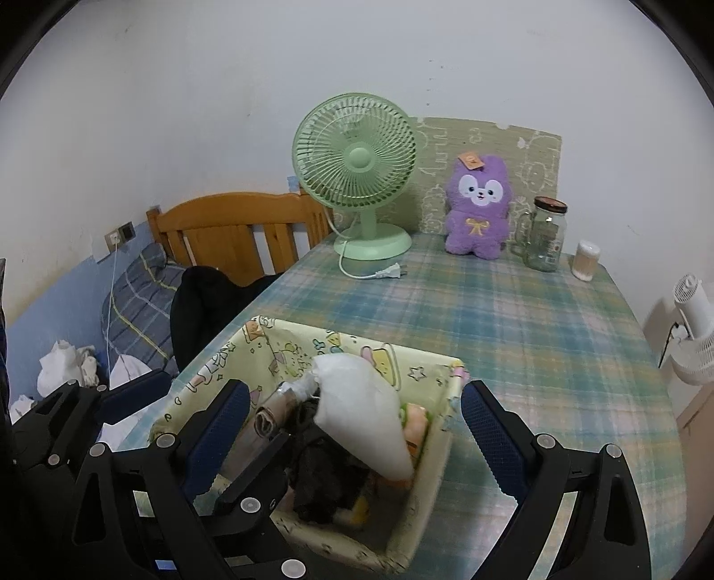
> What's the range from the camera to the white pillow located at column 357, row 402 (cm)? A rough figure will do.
16 cm
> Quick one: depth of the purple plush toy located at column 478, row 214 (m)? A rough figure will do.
0.48 m
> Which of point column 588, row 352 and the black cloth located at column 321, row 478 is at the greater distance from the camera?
Point column 588, row 352
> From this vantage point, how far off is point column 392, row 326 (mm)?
381 mm
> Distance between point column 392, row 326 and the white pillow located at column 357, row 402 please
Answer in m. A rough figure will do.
0.23 m
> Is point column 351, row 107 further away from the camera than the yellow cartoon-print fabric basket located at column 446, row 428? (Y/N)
Y
